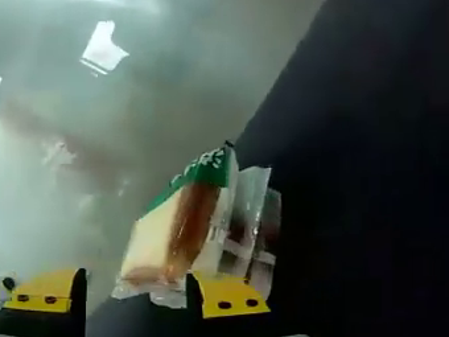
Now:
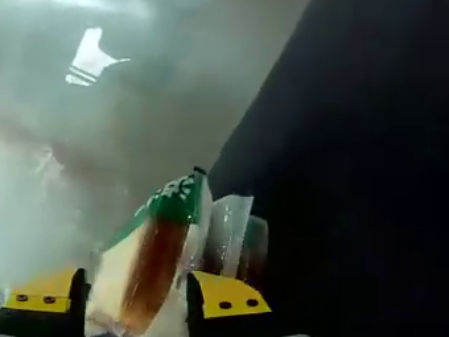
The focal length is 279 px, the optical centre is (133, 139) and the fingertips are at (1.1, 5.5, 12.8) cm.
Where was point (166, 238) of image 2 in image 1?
[202, 200]
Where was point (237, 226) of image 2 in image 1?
[257, 195]
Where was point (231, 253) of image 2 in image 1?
[252, 219]
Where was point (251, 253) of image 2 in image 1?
[267, 222]
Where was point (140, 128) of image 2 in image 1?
[150, 121]
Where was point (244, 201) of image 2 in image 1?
[264, 172]
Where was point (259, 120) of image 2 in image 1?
[266, 124]
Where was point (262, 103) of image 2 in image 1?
[269, 107]
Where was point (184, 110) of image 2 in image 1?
[194, 107]
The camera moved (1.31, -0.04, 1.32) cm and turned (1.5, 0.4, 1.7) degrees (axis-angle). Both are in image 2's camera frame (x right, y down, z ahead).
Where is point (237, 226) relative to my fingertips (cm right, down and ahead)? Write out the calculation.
Match in image 1: (257, 195)
Lens distortion: too large to triangulate
Depth ≈ 15.8 cm
Right of the camera ≈ 6.4 cm
Down from the camera ≈ 5.4 cm
From the fingertips = (right, down, depth) - fingertips = (6.4, 5.4, 15.8) - (1.1, 5.5, 12.8) = (5.3, -0.1, 3.0) cm
Would closing now pinch that exact spot? no
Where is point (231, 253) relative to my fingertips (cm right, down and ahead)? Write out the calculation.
Match in image 1: (252, 219)
Lens distortion: too large to triangulate
Depth ≈ 15.1 cm
Right of the camera ≈ 5.9 cm
Down from the camera ≈ 6.9 cm
From the fingertips = (right, down, depth) - fingertips = (5.9, 6.9, 15.1) - (1.1, 5.5, 12.8) = (4.8, 1.4, 2.3) cm
Would closing now pinch that exact spot? no
